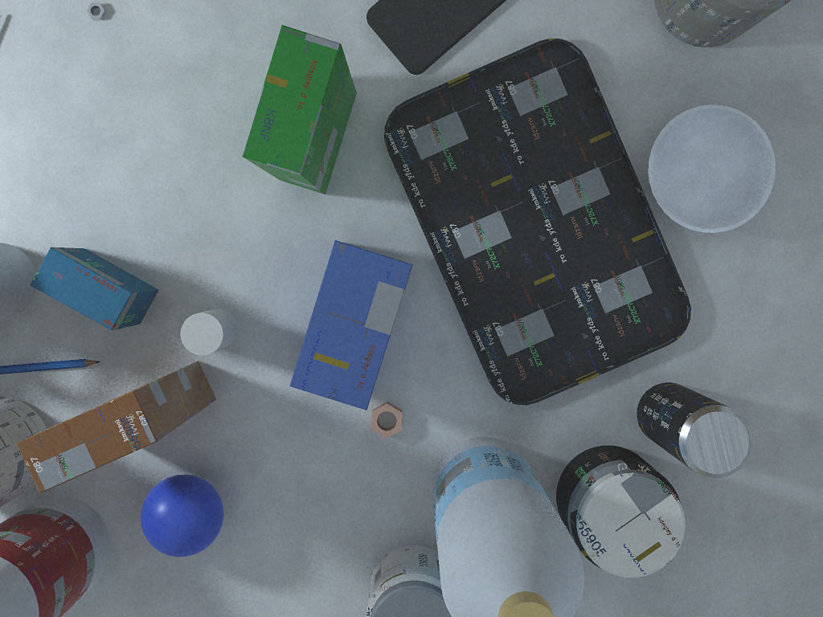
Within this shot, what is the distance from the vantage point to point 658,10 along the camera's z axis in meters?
0.771

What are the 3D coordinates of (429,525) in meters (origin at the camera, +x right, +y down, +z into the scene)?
(0.016, 0.187, 0.803)

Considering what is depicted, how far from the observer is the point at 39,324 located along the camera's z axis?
2.606 feet

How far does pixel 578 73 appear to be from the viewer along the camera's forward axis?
78.1cm

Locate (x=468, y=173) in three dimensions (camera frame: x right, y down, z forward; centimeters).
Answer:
(4.8, -11.3, 78.5)

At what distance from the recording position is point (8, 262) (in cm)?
74.6

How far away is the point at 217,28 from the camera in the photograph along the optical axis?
2.566 feet

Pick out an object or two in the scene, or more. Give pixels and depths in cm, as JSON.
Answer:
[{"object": "box", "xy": [350, 324], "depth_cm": 71.9}]

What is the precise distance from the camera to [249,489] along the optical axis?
0.802 metres

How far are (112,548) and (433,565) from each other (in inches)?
11.01

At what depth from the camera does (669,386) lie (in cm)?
77.3

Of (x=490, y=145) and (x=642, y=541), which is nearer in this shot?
(x=642, y=541)

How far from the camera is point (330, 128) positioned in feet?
2.259

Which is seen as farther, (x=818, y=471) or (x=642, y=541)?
(x=818, y=471)

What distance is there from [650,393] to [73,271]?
1.556 ft

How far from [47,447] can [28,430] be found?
16.7 cm

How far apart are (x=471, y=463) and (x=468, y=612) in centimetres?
17.2
